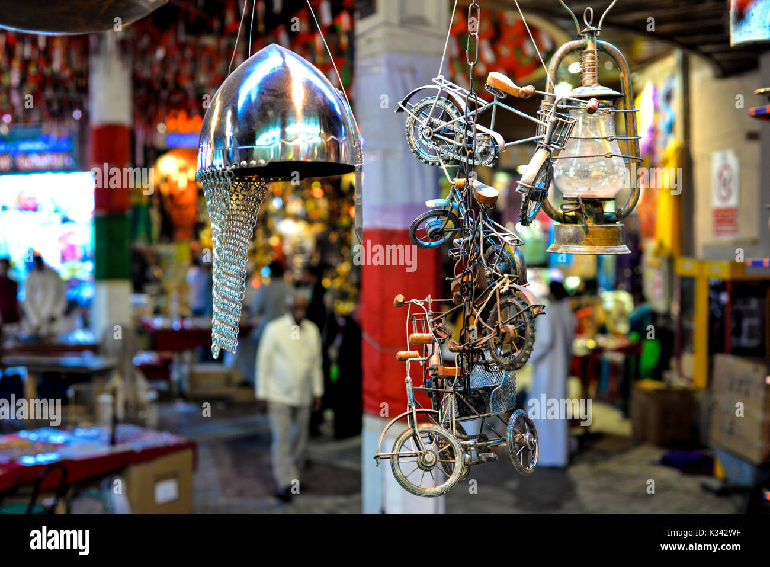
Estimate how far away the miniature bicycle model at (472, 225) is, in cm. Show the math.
Endpoints: (410, 226), (526, 270)
Physical span: about 29.8 cm
Apparent span = sqrt((526 - 410)^2 + (270 - 226)^2) = 124 px
Focal length: about 760 px
Depth = focal length * physical span / apparent span = 760 * 29.8 / 124 = 182.6 cm
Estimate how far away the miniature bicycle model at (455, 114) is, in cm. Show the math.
Endpoints: (404, 129), (541, 122)
Physical span: about 32.7 cm
Apparent span = sqrt((541 - 404)^2 + (129 - 122)^2) = 137 px
Depth = focal length * physical span / apparent span = 760 * 32.7 / 137 = 181.4 cm
